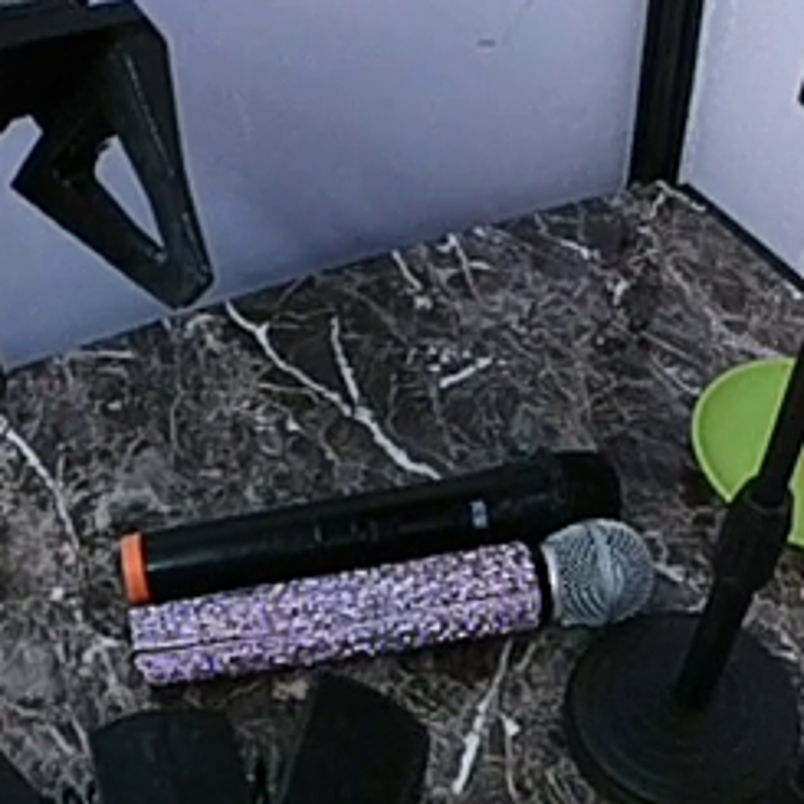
**Is the purple glitter microphone too wide for gripper fingers that max out at 9.3cm?**
Nope.

**In the photo, is the bright green plate at pixel (733, 418) right or left of the purple glitter microphone?**
Right.

**To head to the purple glitter microphone, should the bright green plate at pixel (733, 418) move down or up in the image?**
Down.

